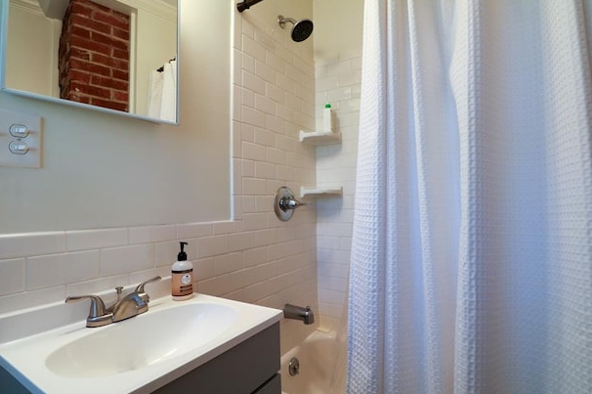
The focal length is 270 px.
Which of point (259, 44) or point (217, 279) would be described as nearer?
point (217, 279)

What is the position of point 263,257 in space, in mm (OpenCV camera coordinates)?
(-161, 300, 1332)

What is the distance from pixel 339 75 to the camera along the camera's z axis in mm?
1753

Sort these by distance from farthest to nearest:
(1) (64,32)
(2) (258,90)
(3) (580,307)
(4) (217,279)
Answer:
(2) (258,90) > (4) (217,279) > (1) (64,32) > (3) (580,307)

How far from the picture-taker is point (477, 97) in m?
0.62

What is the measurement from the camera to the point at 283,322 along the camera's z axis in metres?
1.45

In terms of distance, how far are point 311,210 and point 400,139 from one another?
1.04 metres

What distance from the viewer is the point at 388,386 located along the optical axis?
0.71m

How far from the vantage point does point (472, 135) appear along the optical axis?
614 millimetres

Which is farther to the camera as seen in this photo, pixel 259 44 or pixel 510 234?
pixel 259 44

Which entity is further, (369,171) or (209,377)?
(369,171)

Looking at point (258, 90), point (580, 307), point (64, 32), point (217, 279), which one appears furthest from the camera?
point (258, 90)

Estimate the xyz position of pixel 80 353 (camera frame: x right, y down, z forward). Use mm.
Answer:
(-498, 362, 634)

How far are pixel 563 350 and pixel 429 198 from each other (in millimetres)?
424

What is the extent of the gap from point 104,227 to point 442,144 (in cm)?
100

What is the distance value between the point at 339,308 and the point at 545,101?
147cm

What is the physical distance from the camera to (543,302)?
1.99 ft

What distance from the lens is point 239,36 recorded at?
4.04 feet

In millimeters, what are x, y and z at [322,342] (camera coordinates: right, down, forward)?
(164, 878, 1618)

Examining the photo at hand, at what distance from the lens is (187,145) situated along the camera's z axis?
1.02 m

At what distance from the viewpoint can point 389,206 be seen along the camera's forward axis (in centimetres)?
74

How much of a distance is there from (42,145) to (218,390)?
730mm

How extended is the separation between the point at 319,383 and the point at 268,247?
2.82 feet
